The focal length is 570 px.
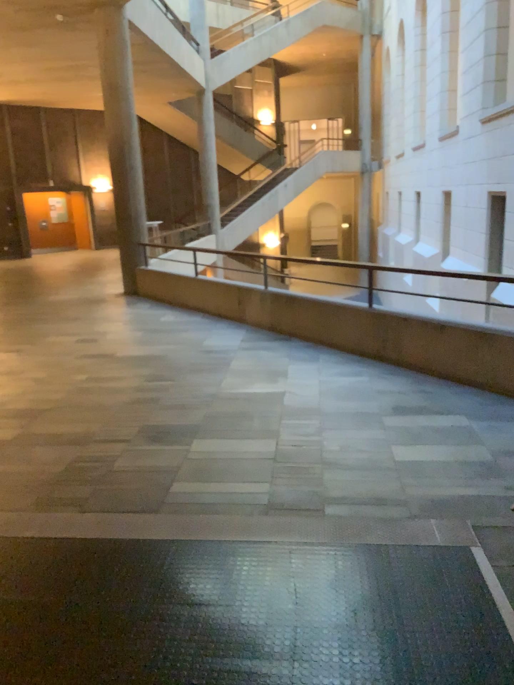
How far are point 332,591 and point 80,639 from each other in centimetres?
101

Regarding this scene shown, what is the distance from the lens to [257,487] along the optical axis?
336 centimetres

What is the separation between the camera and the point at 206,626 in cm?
221

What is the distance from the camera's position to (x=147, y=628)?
221cm

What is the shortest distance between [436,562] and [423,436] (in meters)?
1.46

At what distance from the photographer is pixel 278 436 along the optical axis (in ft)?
13.3

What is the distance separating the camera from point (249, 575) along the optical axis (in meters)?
2.52

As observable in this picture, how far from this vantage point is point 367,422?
4.21 m

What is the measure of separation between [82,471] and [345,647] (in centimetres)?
212

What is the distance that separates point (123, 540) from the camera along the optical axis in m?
2.84

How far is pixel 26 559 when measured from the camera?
2.71 m

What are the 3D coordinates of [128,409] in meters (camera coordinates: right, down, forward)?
(-1.03, 0.60, 4.66)

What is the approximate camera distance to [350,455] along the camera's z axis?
3713mm

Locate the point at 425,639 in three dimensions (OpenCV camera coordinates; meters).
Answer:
(0.62, 1.12, 2.10)

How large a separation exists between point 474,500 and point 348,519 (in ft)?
2.35

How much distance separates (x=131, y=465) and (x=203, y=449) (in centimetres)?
49

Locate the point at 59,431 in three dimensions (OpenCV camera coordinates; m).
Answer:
(-1.47, 0.71, 4.28)
